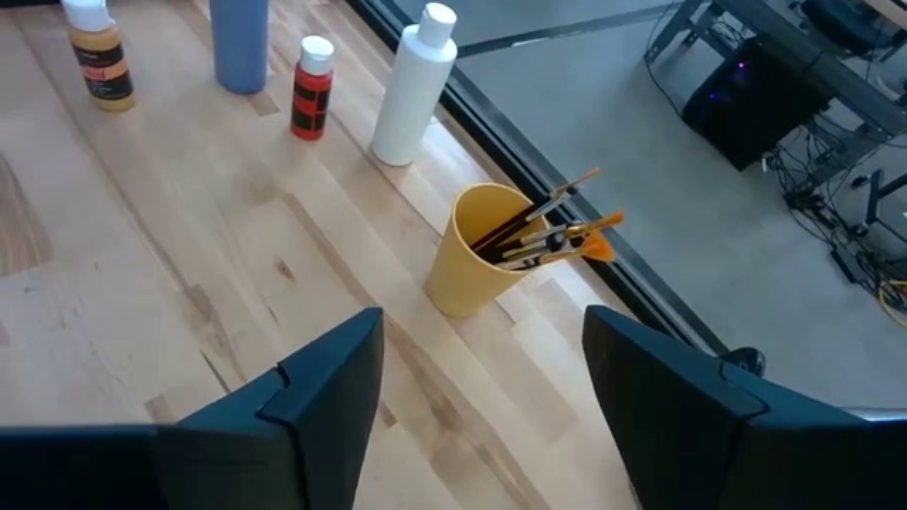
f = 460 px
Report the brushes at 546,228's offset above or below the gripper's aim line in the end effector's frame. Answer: 5.0 cm down
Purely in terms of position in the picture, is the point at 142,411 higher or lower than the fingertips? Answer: lower
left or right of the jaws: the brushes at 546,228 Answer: right
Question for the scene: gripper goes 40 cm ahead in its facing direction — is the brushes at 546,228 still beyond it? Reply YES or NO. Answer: NO
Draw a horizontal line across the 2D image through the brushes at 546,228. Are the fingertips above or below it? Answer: below
